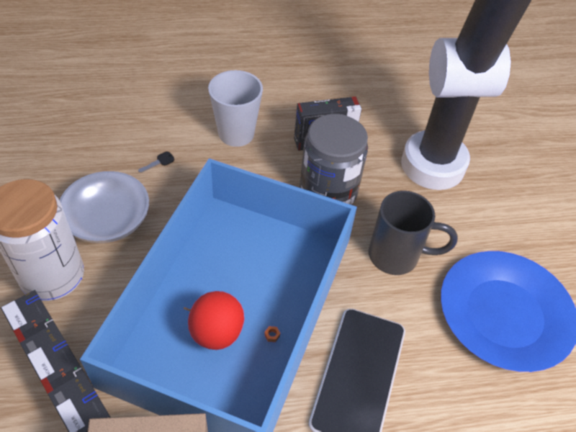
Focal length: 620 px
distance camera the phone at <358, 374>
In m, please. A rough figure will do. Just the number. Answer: 0.70
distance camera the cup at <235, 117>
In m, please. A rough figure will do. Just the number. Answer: 0.86
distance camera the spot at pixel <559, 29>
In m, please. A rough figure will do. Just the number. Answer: 1.14
